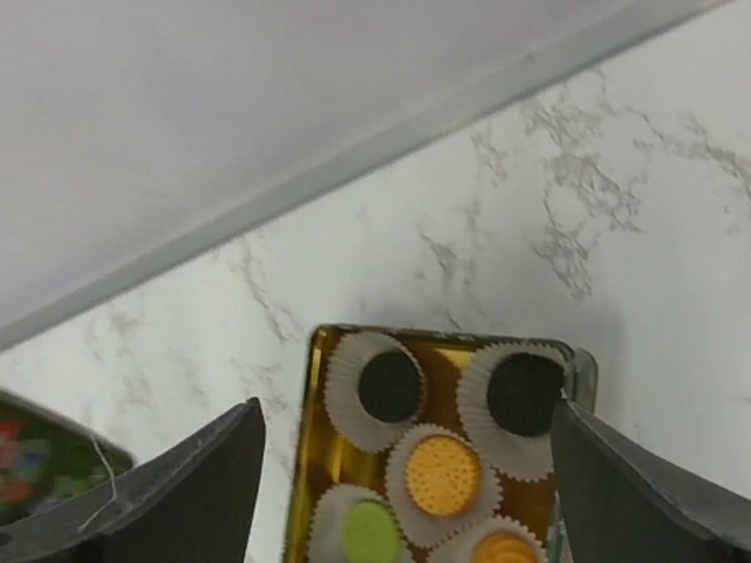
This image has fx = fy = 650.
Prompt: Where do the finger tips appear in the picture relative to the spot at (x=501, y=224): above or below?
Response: below

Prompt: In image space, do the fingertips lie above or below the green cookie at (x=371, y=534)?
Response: above

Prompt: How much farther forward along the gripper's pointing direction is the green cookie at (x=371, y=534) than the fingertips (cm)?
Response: ~8.7 cm

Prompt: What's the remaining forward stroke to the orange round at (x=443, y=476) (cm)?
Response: ~10.4 cm

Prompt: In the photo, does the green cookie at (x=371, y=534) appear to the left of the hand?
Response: yes

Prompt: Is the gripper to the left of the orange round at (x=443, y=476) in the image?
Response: yes

